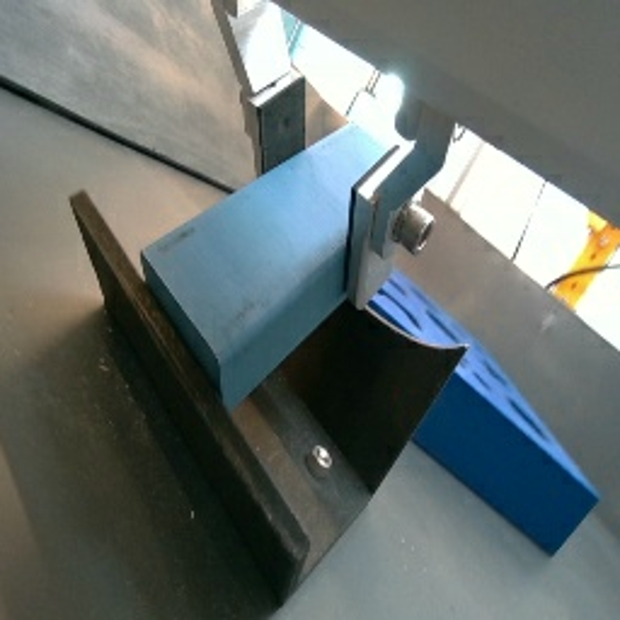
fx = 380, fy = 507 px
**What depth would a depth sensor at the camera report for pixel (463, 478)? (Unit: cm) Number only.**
28.0

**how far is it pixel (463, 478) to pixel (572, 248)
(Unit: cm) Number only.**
170.5

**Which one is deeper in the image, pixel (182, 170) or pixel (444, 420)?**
pixel (182, 170)

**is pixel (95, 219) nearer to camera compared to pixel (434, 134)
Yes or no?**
no

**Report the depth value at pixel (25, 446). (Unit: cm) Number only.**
10.3

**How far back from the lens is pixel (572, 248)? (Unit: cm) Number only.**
160.3

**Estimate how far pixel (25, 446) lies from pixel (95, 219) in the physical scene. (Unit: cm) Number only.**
5.8

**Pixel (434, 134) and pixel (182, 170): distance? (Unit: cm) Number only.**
34.2

